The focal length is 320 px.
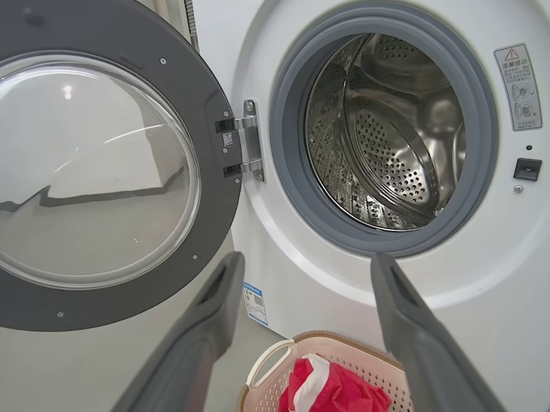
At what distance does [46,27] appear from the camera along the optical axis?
39.9 centimetres

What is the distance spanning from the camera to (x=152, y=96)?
46.7 cm

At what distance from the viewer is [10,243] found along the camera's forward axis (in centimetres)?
41.8

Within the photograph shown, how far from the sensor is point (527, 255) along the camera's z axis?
0.337 metres

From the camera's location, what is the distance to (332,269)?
575 millimetres

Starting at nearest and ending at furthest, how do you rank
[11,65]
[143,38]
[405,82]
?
1. [11,65]
2. [143,38]
3. [405,82]

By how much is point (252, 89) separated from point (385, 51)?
1.237 ft

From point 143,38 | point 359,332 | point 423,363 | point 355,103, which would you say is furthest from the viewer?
point 355,103

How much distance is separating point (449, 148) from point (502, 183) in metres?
0.411

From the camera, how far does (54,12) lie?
1.314ft

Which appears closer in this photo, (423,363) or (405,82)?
(423,363)

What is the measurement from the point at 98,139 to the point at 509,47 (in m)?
0.482

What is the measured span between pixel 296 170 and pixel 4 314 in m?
0.484

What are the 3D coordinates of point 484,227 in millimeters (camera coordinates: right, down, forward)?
(257, 26, 377)

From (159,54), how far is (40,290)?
1.207ft

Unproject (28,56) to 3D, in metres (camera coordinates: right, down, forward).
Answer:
(-0.286, -0.173, 0.398)

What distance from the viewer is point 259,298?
0.748 m

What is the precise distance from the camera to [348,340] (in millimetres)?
559

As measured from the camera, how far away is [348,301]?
546 mm

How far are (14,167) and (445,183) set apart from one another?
0.796 metres

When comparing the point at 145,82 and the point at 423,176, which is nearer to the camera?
the point at 145,82

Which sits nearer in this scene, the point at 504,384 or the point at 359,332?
the point at 504,384

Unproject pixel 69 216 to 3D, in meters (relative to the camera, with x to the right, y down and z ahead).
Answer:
(-0.276, 0.015, 0.445)
